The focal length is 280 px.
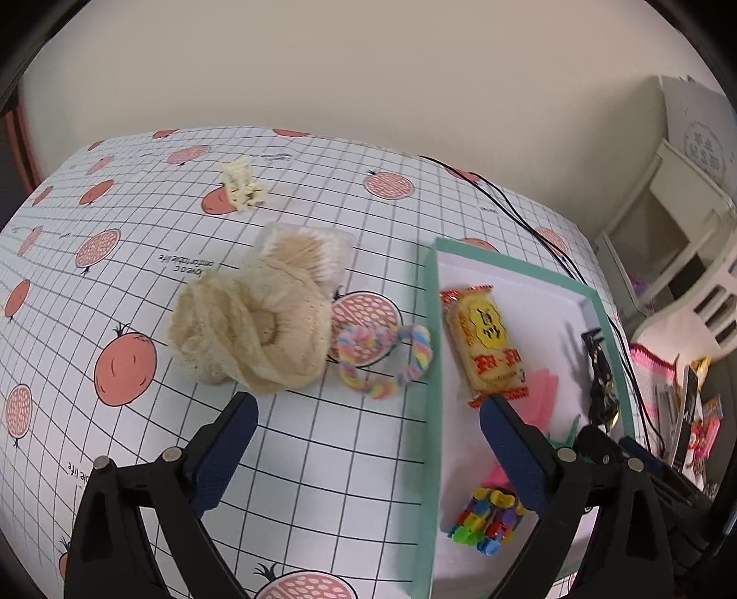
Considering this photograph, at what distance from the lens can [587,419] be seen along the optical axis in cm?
20.2

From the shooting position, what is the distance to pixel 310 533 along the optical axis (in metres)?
0.134

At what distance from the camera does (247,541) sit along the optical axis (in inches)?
4.79

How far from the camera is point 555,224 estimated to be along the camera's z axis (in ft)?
1.287

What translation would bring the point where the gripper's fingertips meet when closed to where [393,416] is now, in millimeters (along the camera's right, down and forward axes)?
(18, 34, 55)

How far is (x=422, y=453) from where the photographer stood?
0.174 metres

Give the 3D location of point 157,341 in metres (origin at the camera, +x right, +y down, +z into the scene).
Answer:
(-0.166, 0.020, 0.179)

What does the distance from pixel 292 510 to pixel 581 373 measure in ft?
0.962

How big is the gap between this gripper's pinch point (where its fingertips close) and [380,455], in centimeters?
6.9

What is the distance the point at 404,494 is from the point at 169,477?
14.8cm

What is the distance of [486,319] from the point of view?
0.207 metres

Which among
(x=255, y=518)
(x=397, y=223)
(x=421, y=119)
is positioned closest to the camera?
(x=255, y=518)

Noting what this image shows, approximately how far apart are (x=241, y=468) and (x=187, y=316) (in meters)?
0.111

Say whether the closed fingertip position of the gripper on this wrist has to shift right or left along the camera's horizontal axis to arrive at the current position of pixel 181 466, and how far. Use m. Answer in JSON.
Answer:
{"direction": "left", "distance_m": 0.053}

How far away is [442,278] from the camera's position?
25.9 cm

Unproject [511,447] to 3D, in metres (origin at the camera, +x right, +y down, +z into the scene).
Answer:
(0.050, 0.045, 0.081)

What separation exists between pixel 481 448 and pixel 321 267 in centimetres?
18.2

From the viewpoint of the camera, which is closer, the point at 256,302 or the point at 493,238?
the point at 256,302

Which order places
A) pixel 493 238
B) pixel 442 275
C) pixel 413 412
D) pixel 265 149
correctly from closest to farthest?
pixel 413 412
pixel 442 275
pixel 493 238
pixel 265 149

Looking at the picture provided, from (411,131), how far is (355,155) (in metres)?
0.127

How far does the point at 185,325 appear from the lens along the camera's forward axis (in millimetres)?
172

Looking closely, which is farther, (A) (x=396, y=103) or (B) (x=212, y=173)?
(A) (x=396, y=103)

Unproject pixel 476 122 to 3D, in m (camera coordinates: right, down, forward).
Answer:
(0.187, -0.329, 0.370)

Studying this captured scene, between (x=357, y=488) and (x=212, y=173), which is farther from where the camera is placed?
(x=212, y=173)

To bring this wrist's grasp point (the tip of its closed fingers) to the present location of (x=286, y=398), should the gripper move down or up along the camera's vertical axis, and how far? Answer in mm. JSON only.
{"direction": "down", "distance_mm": 20}

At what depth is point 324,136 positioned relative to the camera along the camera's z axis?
0.398 metres

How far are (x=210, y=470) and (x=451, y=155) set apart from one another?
531 mm
